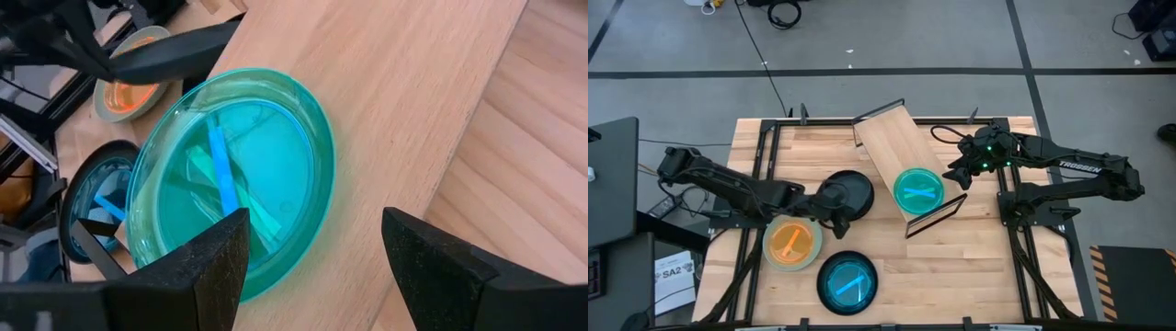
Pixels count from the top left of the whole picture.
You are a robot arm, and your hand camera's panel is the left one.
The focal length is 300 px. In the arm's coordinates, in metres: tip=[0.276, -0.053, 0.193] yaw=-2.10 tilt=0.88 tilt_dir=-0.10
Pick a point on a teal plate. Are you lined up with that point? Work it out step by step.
Teal plate: at (231, 184)
Going straight down, the gripper lands at: (362, 244)
Offset right in the image ≈ -0.082 m
Offset up in the image ≈ 0.043 m
Image right, in the arm's axes = (cos(yaw), sin(yaw)) = (cos(-2.10), sin(-2.10)) = (-0.505, -0.863)
Image up, in the arm's axes = (-sin(yaw), cos(yaw)) = (0.863, -0.505)
Move = offset right × image right + offset up × image up = -0.082 × (-0.505, -0.863) + 0.043 × (0.863, -0.505) = (0.079, 0.049) m
Target = tip + move = (0.276, -0.053) + (0.079, 0.049) = (0.355, -0.004) m
Distance to move = √(0.079² + 0.049²) = 0.093 m
Lined up (within 0.02 m)? 0.093 ≥ 0.02, so no
